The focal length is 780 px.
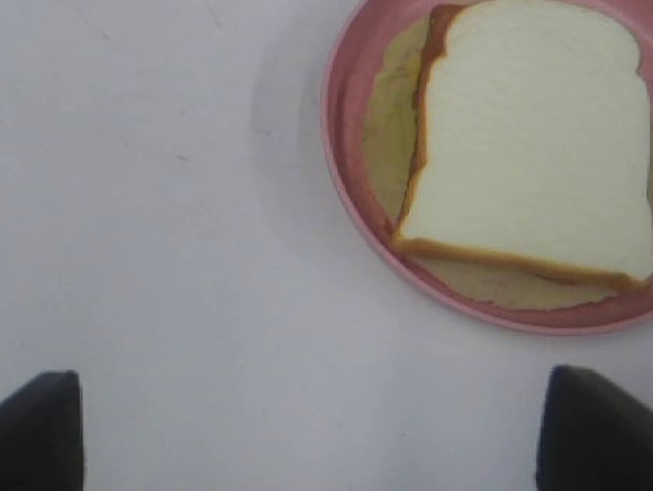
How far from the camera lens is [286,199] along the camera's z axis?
378 mm

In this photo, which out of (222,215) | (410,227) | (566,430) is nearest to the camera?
(566,430)

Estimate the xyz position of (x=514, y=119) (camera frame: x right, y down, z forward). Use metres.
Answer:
(0.083, -0.056, 0.345)

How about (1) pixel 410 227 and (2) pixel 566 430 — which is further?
(1) pixel 410 227

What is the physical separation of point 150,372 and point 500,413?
0.157 m

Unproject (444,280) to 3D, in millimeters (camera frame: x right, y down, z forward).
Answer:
(54, 16, 360)

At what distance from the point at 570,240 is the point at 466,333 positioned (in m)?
0.065

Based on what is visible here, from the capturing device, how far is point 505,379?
356 millimetres

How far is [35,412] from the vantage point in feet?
0.328

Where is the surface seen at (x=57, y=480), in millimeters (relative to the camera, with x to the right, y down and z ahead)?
(-37, 32, 107)

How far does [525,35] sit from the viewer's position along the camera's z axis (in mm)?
358

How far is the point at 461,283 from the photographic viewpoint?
1.182ft

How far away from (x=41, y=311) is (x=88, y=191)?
0.061 meters

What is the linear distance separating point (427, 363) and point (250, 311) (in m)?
0.084

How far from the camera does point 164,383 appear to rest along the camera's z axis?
13.73 inches

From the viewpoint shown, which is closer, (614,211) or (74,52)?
(614,211)

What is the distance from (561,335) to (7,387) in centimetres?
24.3

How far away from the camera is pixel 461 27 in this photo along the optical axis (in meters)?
0.356

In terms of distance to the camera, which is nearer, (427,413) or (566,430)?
(566,430)

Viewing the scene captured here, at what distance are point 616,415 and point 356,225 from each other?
26.1cm

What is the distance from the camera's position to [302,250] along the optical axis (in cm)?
37.0

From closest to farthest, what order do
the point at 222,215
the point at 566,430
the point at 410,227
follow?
the point at 566,430, the point at 410,227, the point at 222,215

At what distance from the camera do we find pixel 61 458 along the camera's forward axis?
10.8 cm
